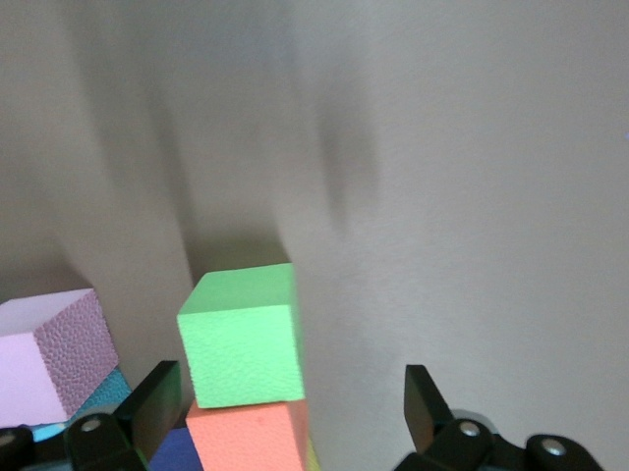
Determine the left-right offset of the purple block at x=57, y=352 from the fingertips. I need it in m. No need to be exact. Digits only. Positive means left.
Answer:
0.14
